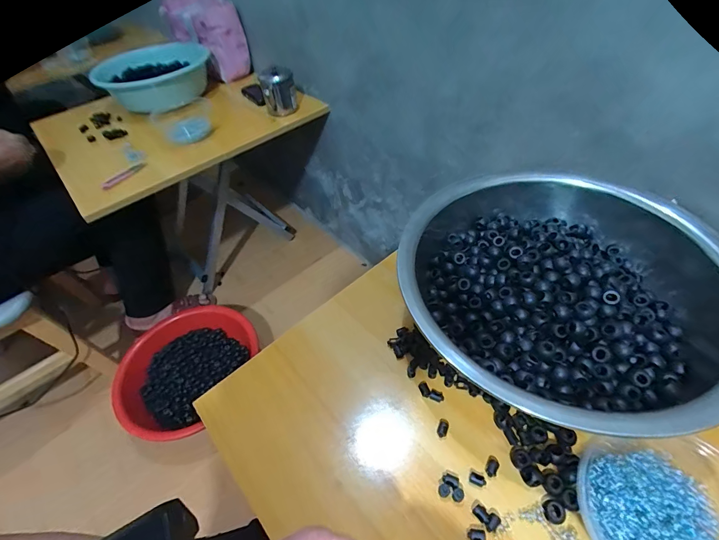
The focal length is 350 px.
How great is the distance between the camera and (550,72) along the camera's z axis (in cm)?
49.0

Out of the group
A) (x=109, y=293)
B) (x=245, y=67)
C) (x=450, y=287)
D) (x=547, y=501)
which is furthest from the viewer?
(x=109, y=293)

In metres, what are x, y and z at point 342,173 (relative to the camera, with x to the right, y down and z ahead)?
(-0.047, -0.271, 0.997)

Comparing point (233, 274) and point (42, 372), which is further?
point (233, 274)

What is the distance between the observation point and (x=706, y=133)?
15.48 inches

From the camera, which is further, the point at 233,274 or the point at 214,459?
the point at 233,274

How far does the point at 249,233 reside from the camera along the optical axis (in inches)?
49.60

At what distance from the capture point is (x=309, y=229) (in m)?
1.266

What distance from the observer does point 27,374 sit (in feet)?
2.636

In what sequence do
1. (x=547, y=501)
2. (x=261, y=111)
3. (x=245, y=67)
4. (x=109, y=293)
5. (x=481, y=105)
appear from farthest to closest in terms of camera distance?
(x=109, y=293)
(x=245, y=67)
(x=261, y=111)
(x=481, y=105)
(x=547, y=501)

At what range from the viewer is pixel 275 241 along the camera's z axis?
4.057 ft

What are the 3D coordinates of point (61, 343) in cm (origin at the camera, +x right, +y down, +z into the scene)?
(-67.6, 16.5, 80.3)

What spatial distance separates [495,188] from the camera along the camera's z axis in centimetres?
47.7

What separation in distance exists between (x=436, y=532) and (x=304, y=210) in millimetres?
1166

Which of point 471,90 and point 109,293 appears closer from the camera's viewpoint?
point 471,90

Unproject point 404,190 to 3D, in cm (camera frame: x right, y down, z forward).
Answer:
(10.9, -19.3, 85.3)

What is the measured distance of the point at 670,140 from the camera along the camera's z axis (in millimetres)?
423

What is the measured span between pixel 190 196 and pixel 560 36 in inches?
41.63

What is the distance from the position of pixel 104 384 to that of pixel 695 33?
1283 mm

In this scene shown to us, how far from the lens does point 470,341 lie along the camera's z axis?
0.361m

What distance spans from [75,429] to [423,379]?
0.978 m

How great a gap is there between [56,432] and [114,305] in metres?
0.371

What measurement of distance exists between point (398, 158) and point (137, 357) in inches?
31.76
